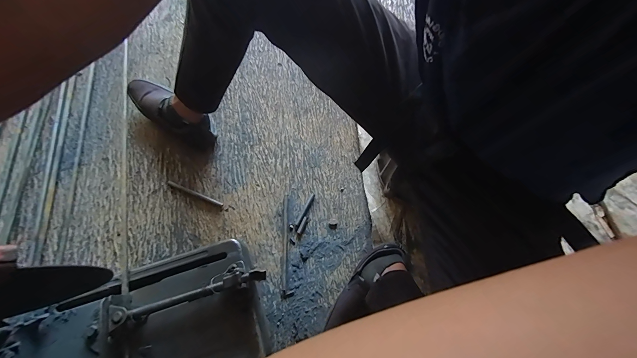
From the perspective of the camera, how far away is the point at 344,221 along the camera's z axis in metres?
0.698

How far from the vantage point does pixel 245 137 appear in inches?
29.85

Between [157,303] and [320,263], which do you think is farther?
[320,263]

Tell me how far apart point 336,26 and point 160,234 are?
1.949 feet

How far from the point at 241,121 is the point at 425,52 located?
23.48 inches

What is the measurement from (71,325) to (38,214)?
30.5 centimetres

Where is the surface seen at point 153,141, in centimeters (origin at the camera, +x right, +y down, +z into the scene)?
(-43.7, -9.9, 73.8)

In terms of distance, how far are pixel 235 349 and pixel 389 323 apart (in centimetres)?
56.1

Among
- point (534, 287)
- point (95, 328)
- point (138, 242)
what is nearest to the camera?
point (534, 287)

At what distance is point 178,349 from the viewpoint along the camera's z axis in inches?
20.53

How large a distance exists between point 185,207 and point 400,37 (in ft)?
1.956

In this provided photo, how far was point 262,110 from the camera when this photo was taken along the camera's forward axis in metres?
0.787

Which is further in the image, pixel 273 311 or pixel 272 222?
pixel 272 222

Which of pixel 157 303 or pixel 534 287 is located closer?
pixel 534 287

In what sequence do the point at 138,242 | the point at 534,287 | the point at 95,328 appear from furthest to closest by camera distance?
the point at 138,242 → the point at 95,328 → the point at 534,287

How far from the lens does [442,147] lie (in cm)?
36.0

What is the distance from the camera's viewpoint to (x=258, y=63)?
836mm

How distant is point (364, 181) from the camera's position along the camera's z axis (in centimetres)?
72.8

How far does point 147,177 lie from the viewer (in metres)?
0.706

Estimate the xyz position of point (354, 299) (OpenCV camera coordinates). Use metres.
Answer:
(0.071, 0.240, 0.553)

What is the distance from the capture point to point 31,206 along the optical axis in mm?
670

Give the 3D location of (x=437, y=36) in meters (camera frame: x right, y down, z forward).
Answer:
(0.103, -0.124, 0.242)

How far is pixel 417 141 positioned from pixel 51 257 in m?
0.811
